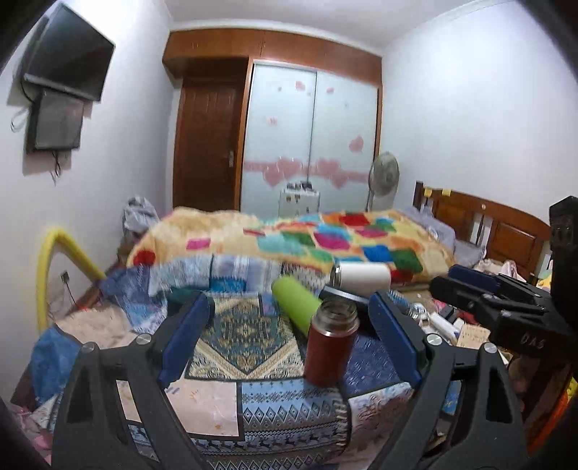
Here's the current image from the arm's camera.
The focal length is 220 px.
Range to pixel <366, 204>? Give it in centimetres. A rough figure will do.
241 centimetres

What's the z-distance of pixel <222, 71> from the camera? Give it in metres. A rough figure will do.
2.06 metres

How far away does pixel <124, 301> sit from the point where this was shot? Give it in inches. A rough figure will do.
20 inches

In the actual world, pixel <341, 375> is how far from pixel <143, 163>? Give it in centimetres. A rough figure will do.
233 centimetres

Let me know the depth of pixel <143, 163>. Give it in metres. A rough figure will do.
1.78 metres

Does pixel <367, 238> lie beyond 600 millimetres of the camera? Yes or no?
yes

